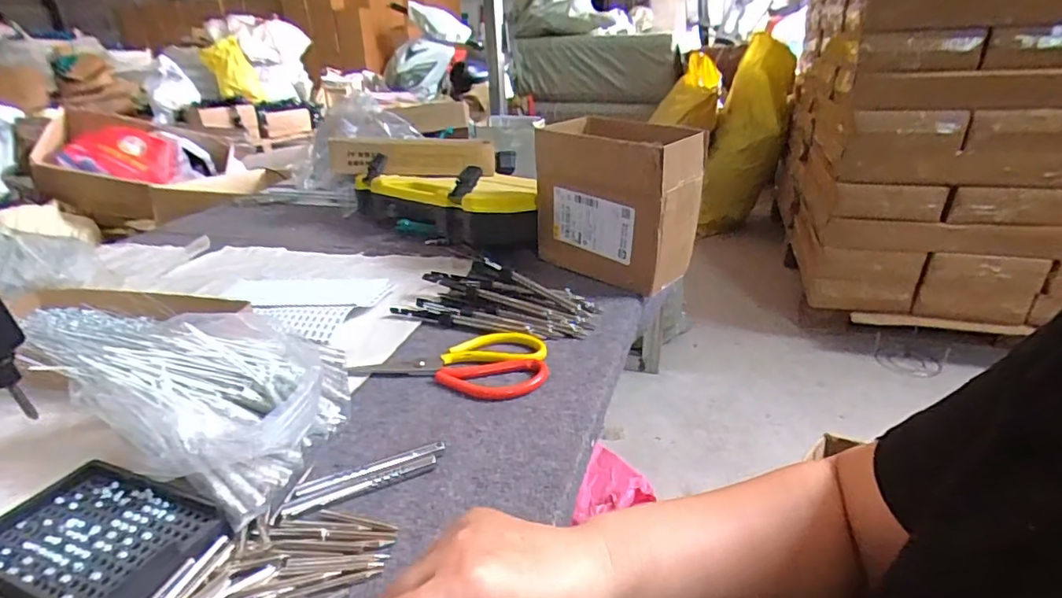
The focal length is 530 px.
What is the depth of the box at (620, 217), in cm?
69.2
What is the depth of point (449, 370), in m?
0.527
